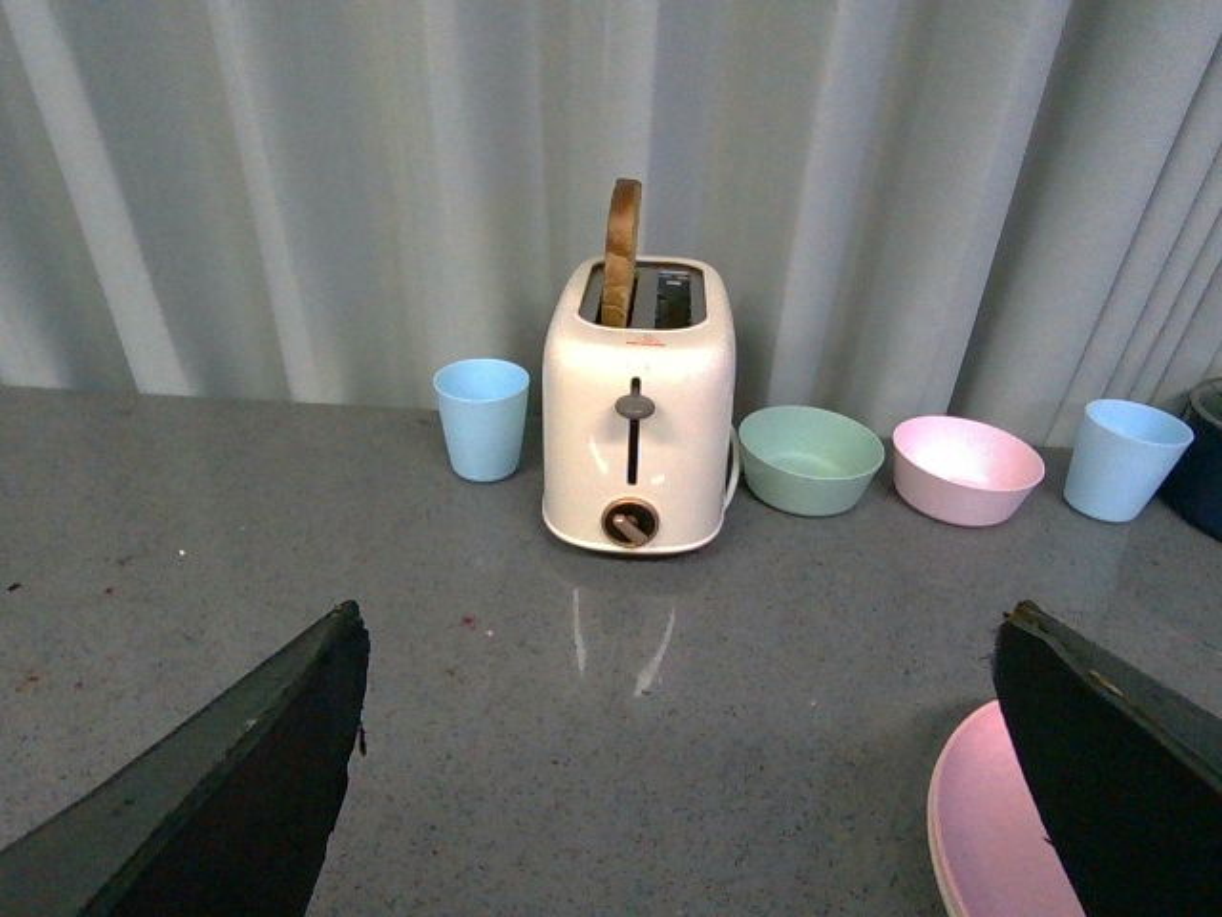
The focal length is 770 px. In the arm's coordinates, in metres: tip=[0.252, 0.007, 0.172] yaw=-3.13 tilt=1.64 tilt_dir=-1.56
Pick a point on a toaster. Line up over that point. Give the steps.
Toaster: pixel (638, 396)
Spot straight below the gripper: below the picture
Offset right in the picture ~ 0.014 m
Offset up in the picture ~ 0.359 m
Picture right, in the arm's axes = (cos(yaw), sin(yaw)) = (cos(-3.13), sin(-3.13)) = (-1.000, -0.012)
Picture up, in the arm's axes = (-sin(yaw), cos(yaw)) = (0.012, -1.000)
Move = offset right * picture right + offset up * picture up = 0.014 * (-1.000, -0.012) + 0.359 * (0.012, -1.000) = (-0.010, -0.359) m
New position = tip + move = (0.252, 0.007) + (-0.010, -0.359) = (0.242, -0.352) m
Length of the move = sqrt((-0.010)**2 + (-0.359)**2) = 0.359 m
Lined up before moving (within 0.02 m)? 0.359 >= 0.02, so no
